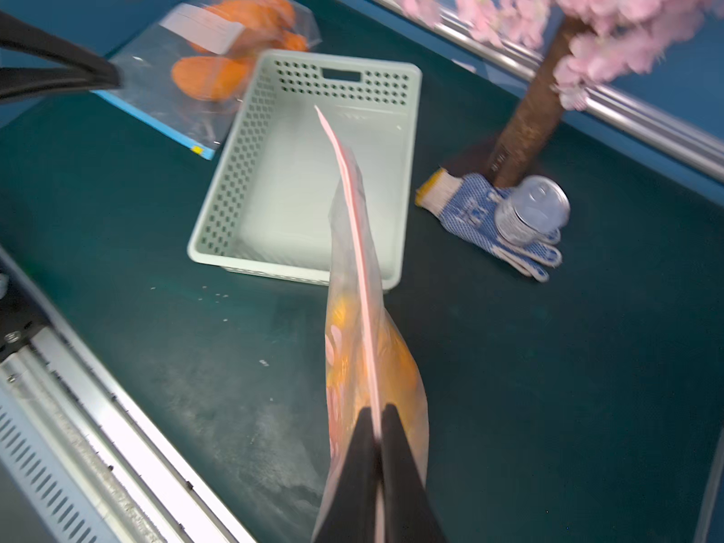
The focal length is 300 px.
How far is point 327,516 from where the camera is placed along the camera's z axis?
0.209 feet

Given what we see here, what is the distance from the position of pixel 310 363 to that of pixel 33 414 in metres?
0.350

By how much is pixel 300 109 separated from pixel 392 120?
16.7cm

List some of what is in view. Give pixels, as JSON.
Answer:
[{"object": "zipper strip", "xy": [360, 263]}]

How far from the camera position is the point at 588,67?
244 mm

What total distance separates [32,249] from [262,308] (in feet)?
1.232

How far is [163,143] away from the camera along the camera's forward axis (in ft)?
1.735

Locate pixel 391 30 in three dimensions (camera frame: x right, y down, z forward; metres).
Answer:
(0.061, -0.457, 0.593)

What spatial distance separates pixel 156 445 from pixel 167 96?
46.1 cm

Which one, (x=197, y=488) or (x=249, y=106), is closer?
(x=197, y=488)

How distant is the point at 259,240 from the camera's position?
1.520 feet

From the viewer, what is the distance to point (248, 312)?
0.434 meters

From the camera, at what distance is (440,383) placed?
1.297 ft

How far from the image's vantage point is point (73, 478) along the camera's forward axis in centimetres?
38.4

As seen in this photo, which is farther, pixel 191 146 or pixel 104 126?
pixel 104 126

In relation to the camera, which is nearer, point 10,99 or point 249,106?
point 10,99

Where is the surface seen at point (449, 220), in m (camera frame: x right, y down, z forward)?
(0.132, -0.073, 0.450)

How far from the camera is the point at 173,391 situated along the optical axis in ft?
1.339
